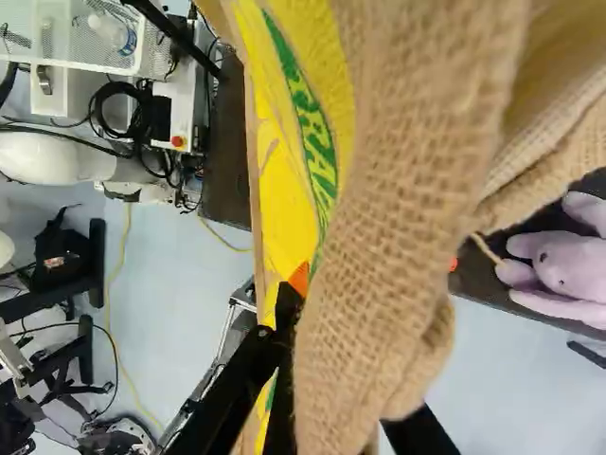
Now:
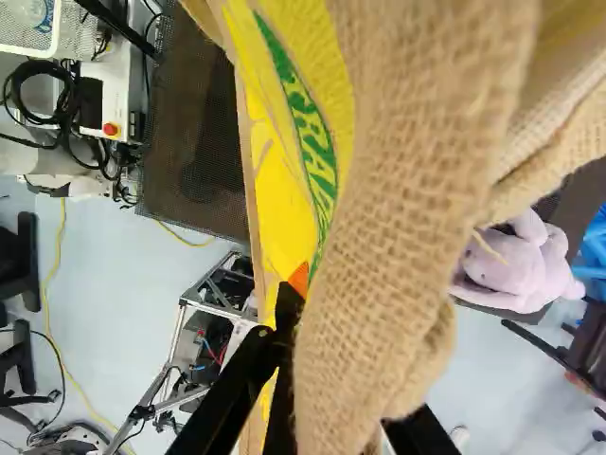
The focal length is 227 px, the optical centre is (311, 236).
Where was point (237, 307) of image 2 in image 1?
hidden
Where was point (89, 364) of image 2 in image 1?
[141, 359]
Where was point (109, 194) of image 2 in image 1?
[172, 201]
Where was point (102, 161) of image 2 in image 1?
[168, 171]
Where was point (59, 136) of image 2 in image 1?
[133, 147]
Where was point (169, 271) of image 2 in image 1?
[215, 274]
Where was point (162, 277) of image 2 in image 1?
[209, 279]
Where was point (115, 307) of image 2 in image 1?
[166, 306]
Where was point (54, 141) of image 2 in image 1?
[129, 152]
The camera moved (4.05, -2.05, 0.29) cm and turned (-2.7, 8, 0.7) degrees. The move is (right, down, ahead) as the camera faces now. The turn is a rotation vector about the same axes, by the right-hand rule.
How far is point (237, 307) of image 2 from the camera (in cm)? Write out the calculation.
Same point in image 1: hidden, so can't triangulate
Depth by eye: about 78.4 cm
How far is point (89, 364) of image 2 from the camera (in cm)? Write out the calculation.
Same point in image 1: (141, 359)
Lens distortion: too large to triangulate
Depth by eye: about 137.3 cm
